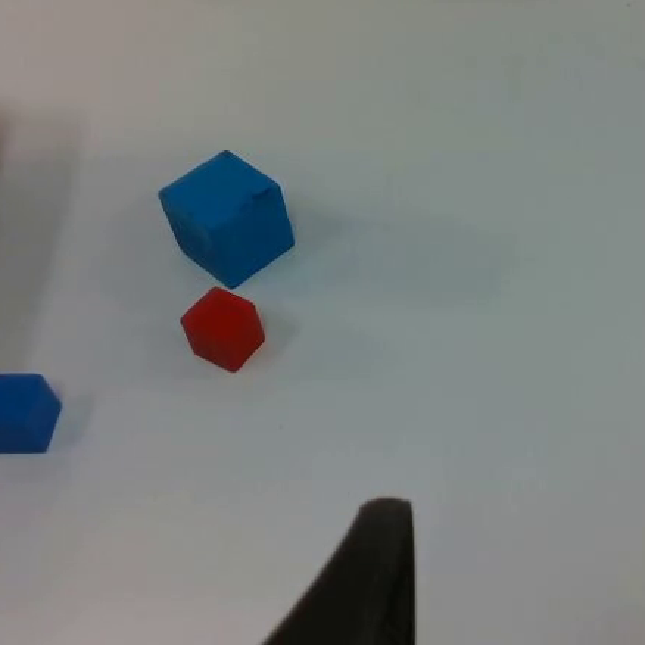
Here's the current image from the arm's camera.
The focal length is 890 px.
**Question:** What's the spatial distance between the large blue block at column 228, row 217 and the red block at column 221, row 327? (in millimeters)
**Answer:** I'd say 64 millimeters.

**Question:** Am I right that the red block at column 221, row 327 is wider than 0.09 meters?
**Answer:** Nope.

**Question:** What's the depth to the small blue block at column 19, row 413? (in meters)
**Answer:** It's about 0.44 meters away.

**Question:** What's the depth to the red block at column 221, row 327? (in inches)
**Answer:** About 18 inches from the camera.

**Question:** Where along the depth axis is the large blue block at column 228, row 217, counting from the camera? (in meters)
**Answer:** About 0.49 meters.

